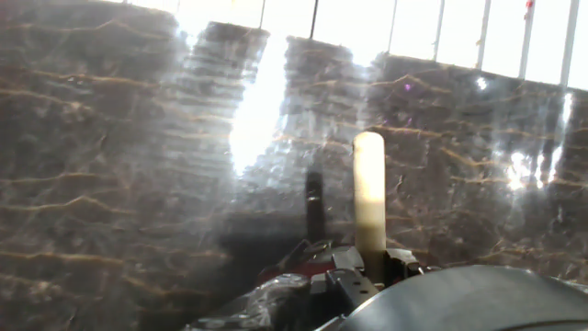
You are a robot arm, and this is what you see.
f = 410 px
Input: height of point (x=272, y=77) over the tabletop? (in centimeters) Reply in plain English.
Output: It's 0.0 cm up.
